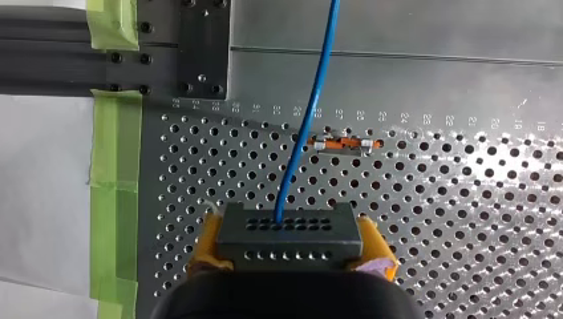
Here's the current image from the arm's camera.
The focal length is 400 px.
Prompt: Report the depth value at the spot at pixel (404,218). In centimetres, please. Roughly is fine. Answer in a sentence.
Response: The spot at pixel (404,218) is at a depth of 38 cm.

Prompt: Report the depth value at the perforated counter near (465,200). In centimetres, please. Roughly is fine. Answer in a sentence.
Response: The perforated counter near (465,200) is at a depth of 37 cm.

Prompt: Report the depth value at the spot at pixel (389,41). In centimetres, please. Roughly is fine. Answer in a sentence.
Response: The spot at pixel (389,41) is at a depth of 37 cm.

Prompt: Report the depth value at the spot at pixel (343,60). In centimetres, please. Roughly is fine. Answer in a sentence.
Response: The spot at pixel (343,60) is at a depth of 37 cm.

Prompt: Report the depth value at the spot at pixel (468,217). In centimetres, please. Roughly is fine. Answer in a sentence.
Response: The spot at pixel (468,217) is at a depth of 37 cm.

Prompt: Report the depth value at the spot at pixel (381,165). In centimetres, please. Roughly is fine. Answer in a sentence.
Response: The spot at pixel (381,165) is at a depth of 38 cm.

